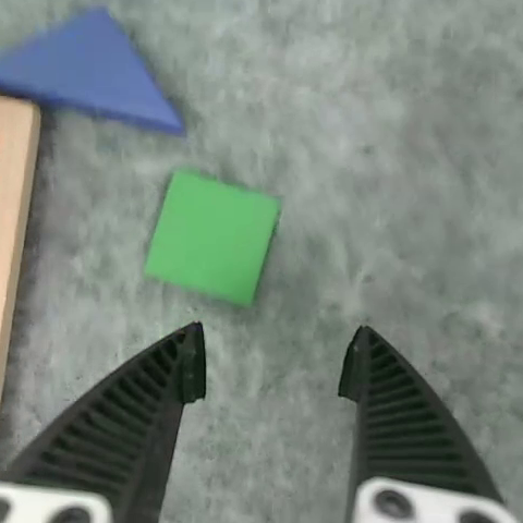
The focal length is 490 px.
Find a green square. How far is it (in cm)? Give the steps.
Location: (213, 235)
Endpoints: (158, 219), (266, 254)
Size in pixels = √((266 - 158)² + (254 - 219)²) = 114 px
True size ≈ 3.7 cm
Distance = focal length · true size / size in pixels = 490 · 3.7 / 114 = 15.9 cm
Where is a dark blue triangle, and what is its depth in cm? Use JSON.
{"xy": [82, 68], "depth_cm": 15.9}
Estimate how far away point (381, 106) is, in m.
0.179
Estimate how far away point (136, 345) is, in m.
0.166
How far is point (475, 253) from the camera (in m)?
0.177
